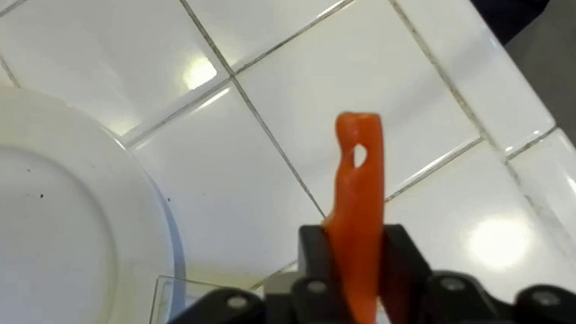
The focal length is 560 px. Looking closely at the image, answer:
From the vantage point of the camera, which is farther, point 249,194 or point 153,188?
point 249,194

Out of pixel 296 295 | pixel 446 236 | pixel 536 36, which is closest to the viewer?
pixel 296 295

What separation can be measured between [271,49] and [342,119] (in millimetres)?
183

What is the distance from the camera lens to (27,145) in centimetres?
31.0

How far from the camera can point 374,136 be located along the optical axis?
0.533ft

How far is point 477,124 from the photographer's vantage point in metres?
0.34

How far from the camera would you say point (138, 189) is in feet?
1.00

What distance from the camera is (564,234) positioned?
32.8 centimetres

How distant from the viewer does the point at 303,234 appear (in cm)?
16.0

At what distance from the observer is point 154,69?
0.34 meters

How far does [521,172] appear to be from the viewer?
13.06 inches

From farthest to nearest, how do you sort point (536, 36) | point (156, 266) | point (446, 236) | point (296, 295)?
1. point (536, 36)
2. point (446, 236)
3. point (156, 266)
4. point (296, 295)

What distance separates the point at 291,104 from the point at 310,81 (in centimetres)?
1.8

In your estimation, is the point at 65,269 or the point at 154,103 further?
the point at 154,103

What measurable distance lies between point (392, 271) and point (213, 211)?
7.39 inches

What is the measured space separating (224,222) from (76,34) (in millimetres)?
146

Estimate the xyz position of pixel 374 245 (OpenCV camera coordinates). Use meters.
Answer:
(0.025, 0.025, 0.165)

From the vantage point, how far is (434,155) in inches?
13.08

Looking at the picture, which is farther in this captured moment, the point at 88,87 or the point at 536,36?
the point at 536,36

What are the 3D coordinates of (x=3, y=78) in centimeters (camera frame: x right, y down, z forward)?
(-17.3, -5.1, 33.4)

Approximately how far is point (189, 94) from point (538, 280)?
229mm

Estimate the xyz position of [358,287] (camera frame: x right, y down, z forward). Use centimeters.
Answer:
(2.1, 3.7, 16.5)

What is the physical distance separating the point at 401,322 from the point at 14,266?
9.85 inches
